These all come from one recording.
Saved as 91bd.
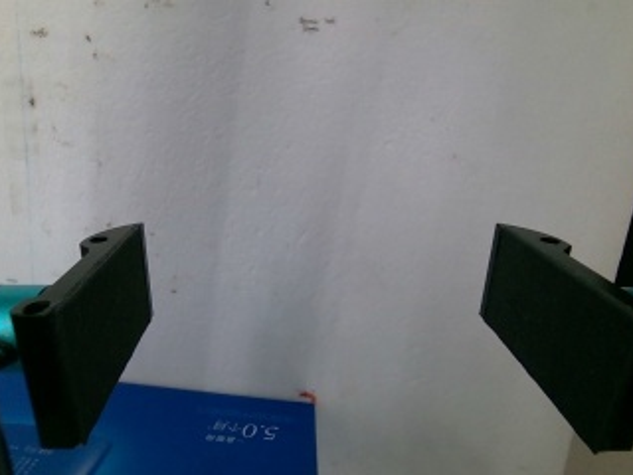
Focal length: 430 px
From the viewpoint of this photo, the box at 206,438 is 192 mm away.
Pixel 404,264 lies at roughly 217 mm from the camera.
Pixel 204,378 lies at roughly 224 mm from the camera.
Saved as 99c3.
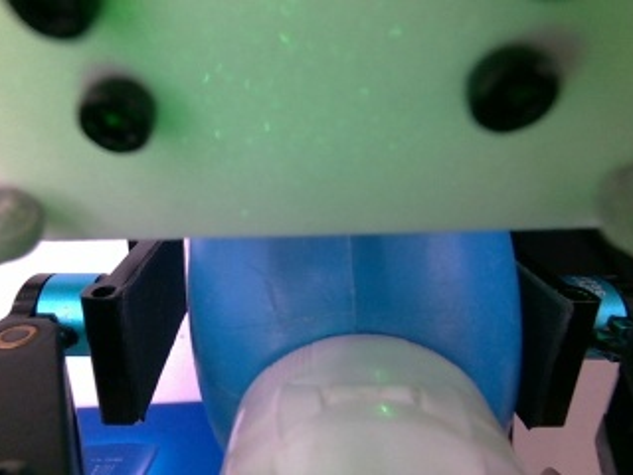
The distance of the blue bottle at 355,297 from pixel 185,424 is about 286 mm.
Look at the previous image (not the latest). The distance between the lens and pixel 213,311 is 217 mm.
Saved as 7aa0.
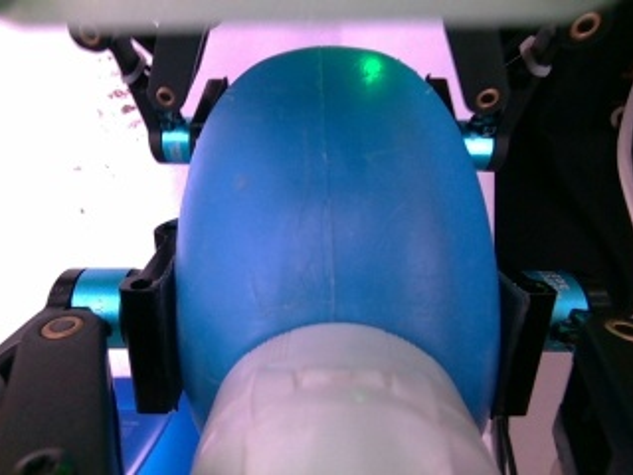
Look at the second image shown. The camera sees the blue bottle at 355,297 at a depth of 76 mm.
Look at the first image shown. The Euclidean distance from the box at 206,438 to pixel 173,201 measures 113 mm.
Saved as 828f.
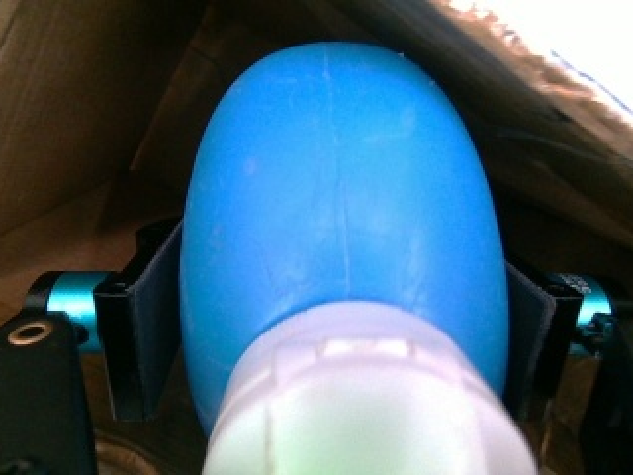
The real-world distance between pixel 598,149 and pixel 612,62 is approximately 188 mm.
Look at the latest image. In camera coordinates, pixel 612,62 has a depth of 212 mm.
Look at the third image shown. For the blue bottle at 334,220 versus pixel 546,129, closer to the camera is the blue bottle at 334,220.
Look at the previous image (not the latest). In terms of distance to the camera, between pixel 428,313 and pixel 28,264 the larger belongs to pixel 28,264.
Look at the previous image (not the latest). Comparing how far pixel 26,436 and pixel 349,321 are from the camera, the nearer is pixel 26,436.
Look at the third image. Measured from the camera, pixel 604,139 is 370 mm away.
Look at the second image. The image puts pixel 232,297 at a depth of 77 mm.
